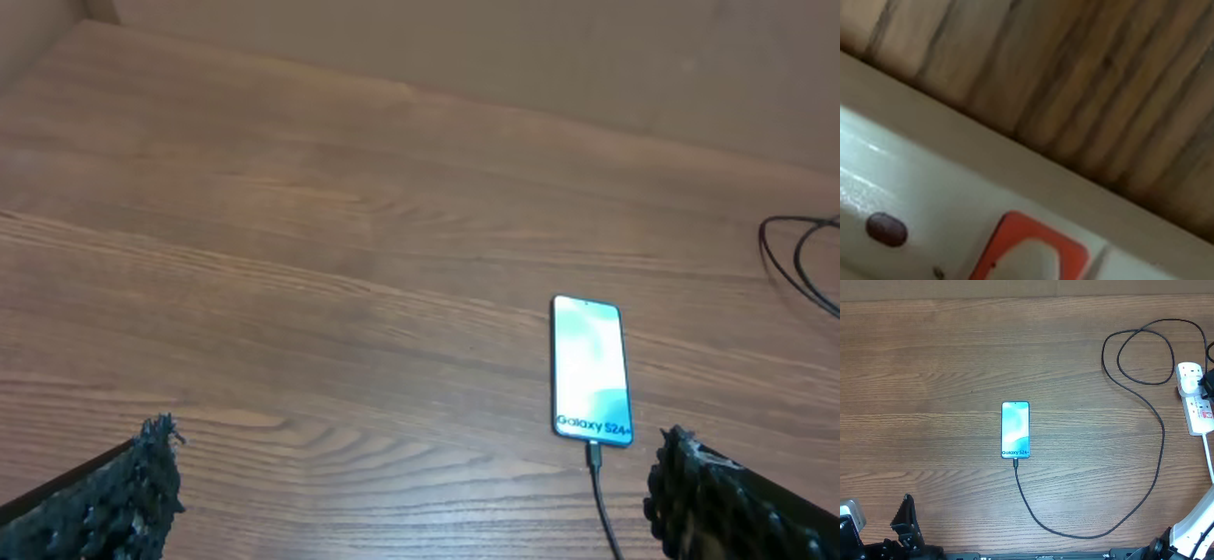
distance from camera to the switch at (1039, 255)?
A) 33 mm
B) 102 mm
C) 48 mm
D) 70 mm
B) 102 mm
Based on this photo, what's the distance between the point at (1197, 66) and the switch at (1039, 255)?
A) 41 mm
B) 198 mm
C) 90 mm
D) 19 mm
A) 41 mm
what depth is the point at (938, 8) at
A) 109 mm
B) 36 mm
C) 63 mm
A) 109 mm
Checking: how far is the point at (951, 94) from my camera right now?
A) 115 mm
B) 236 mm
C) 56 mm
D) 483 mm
A) 115 mm
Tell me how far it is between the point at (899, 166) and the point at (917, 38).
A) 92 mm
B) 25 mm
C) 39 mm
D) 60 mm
B) 25 mm
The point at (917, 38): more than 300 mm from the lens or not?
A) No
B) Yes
A) No
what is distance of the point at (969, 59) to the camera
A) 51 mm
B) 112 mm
B) 112 mm
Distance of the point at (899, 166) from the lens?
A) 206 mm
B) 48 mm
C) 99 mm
C) 99 mm
